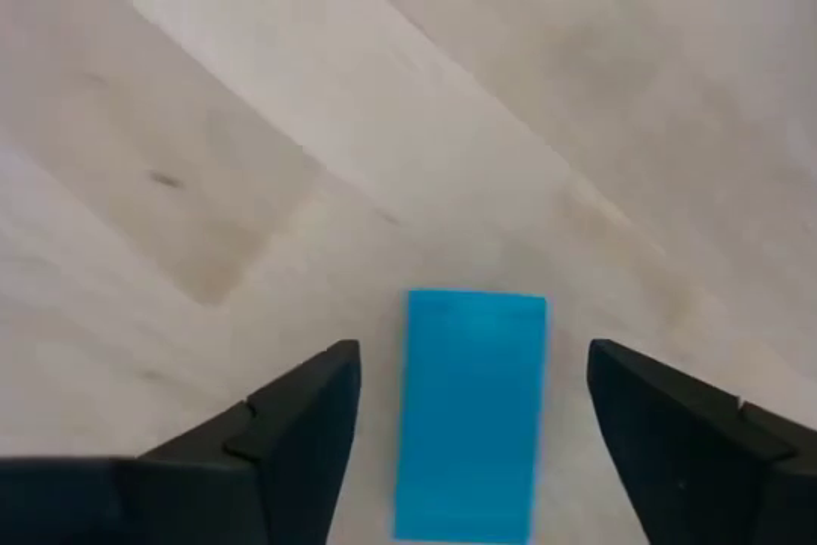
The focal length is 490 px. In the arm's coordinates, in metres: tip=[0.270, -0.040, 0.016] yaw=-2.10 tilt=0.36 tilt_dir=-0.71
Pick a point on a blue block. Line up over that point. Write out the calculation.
Blue block: pixel (475, 332)
Where the gripper would land: (457, 343)
Offset right in the picture ~ 0.005 m
Offset up in the picture ~ 0.003 m
Picture right, in the arm's axes = (cos(yaw), sin(yaw)) = (cos(-2.10), sin(-2.10)) = (-0.505, -0.863)
Picture up, in the arm's axes = (-sin(yaw), cos(yaw)) = (0.863, -0.505)
Move = offset right * picture right + offset up * picture up = 0.005 * (-0.505, -0.863) + 0.003 * (0.863, -0.505) = (0.000, -0.006) m
New position = tip + move = (0.270, -0.040) + (0.000, -0.006) = (0.270, -0.046) m
Length of the move = sqrt(0.000**2 + (-0.006)**2) = 0.006 m
Lined up already (within 0.02 m)? 0.006 < 0.02, so yes
